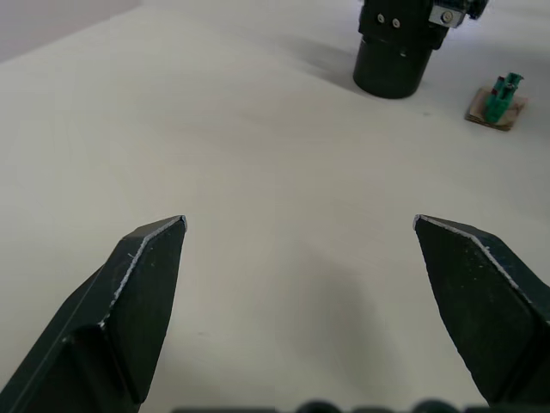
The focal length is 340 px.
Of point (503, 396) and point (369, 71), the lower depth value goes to point (503, 396).
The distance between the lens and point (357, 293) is 12.2cm.
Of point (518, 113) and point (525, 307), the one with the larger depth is point (518, 113).
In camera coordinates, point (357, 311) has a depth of 11.8cm.
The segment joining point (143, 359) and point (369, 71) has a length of 21.5cm.
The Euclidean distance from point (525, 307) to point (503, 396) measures 1.9cm.
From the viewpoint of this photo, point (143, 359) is 6.9cm away.
